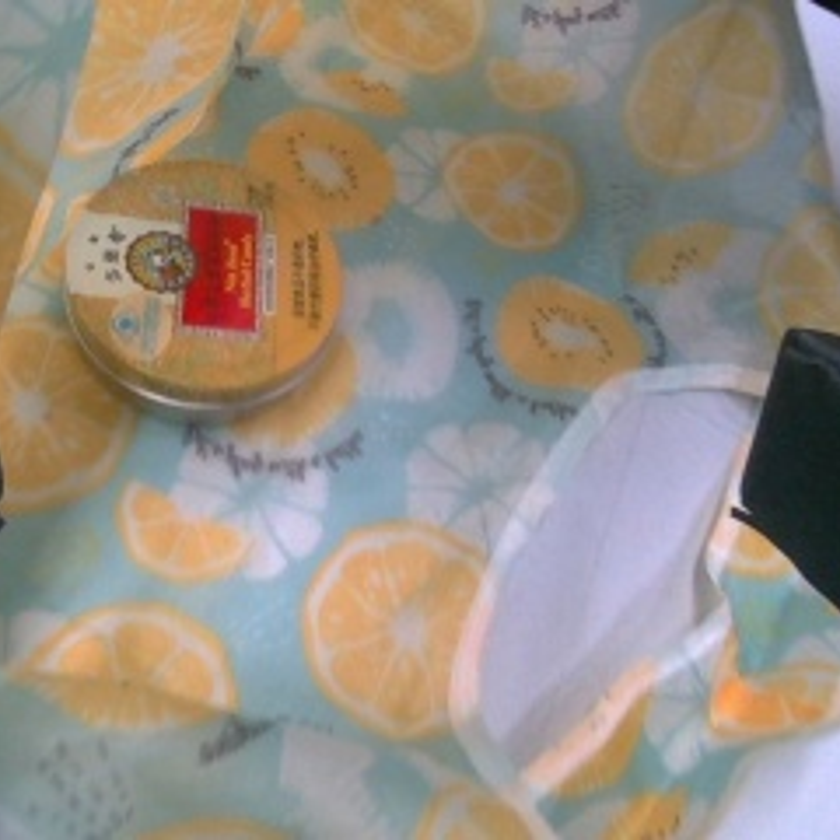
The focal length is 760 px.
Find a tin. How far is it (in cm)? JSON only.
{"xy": [201, 281], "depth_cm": 19.1}
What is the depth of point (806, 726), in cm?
20.3
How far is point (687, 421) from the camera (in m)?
0.237
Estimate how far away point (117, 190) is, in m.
0.197
